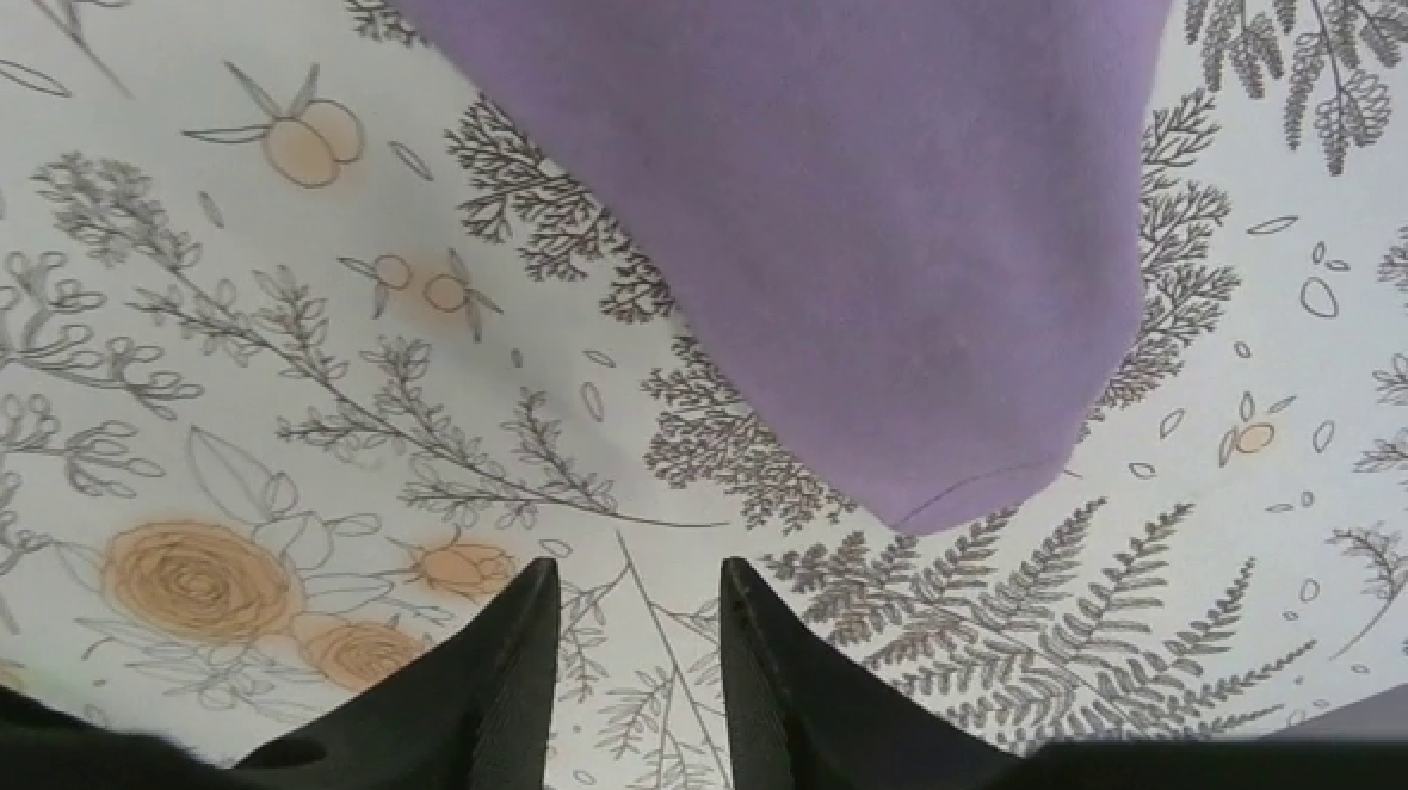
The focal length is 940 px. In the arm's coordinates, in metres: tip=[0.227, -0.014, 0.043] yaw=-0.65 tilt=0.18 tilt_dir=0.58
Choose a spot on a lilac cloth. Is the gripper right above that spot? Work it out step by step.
Lilac cloth: pixel (848, 91)
Spot straight below the gripper: (626, 435)
Error right in the picture ≈ 0.032 m
Error up in the picture ≈ 0.065 m
Picture right, in the arm's axes = (cos(yaw), sin(yaw)) = (cos(-0.65), sin(-0.65)) = (0.796, -0.605)
Picture up, in the arm's axes = (-sin(yaw), cos(yaw)) = (0.605, 0.796)
Move = error right · picture right + error up · picture up = 0.032 · (0.796, -0.605) + 0.065 · (0.605, 0.796) = (0.065, 0.032) m
Goal = tip + move = (0.227, -0.014) + (0.065, 0.032) = (0.292, 0.018) m
Length of the move = √(0.065² + 0.032²) = 0.072 m
Lined up (within 0.02 m)? 0.072 ≥ 0.02, so no
